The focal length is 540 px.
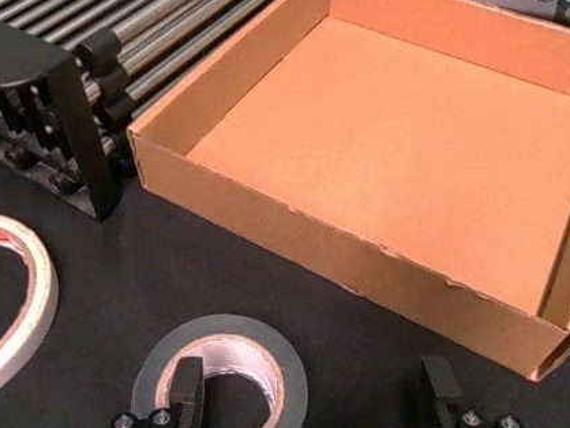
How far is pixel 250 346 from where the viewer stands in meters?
0.197

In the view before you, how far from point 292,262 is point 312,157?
68mm

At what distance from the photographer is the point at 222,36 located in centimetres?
29.4

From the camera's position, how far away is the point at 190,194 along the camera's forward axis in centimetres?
25.2

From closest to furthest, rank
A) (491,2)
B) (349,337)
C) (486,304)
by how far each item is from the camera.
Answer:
(486,304) → (349,337) → (491,2)

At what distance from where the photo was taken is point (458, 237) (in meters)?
0.254

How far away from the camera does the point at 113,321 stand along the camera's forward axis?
22.5cm

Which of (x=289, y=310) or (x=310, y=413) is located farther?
(x=289, y=310)

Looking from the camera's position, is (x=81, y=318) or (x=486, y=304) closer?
(x=486, y=304)

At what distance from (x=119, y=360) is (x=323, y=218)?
0.367 ft

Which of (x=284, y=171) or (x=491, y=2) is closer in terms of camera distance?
(x=284, y=171)

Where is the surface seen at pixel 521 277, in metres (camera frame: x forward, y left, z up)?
(0.240, -0.107, -0.029)

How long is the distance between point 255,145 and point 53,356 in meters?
0.145

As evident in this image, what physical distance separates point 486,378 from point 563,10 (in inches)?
10.73

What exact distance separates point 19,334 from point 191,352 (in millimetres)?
69

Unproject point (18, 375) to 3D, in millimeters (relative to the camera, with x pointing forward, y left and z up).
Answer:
(210, 104, -63)

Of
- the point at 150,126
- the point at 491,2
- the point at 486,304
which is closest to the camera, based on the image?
the point at 486,304

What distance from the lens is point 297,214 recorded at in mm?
216

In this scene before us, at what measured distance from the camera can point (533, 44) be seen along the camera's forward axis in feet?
1.041

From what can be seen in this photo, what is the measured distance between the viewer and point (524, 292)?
236 millimetres

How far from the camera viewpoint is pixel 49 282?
0.223 metres

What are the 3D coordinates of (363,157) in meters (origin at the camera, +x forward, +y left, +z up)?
(0.288, -0.042, 0.030)
